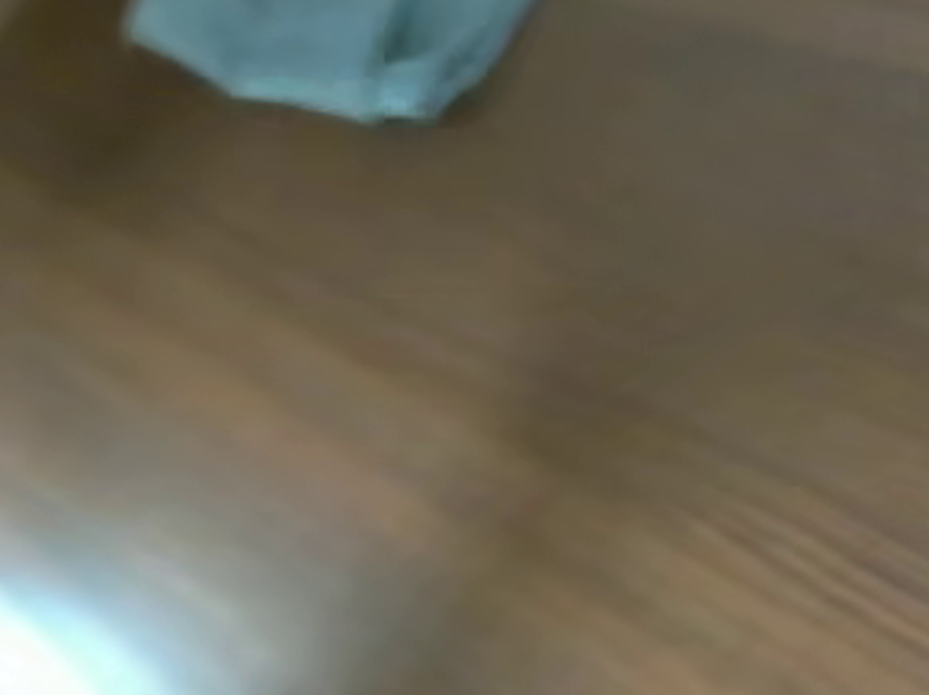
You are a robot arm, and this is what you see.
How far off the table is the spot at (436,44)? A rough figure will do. Roughly 3 cm.
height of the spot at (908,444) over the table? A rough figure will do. Roughly 0 cm.
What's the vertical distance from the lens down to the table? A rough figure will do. Roughly 50 cm.
